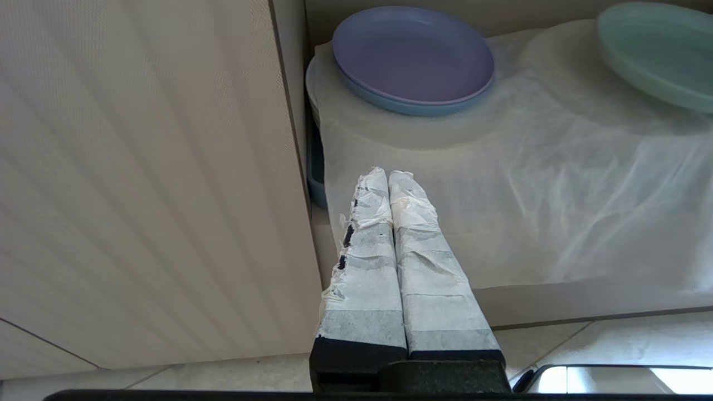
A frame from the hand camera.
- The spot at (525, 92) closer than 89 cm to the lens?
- Yes
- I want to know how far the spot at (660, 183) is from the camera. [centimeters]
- 38.7 cm
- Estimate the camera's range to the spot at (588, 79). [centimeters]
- 44.6 cm
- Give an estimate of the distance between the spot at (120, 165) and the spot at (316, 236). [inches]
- 7.7 in
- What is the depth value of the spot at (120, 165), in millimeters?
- 295 mm
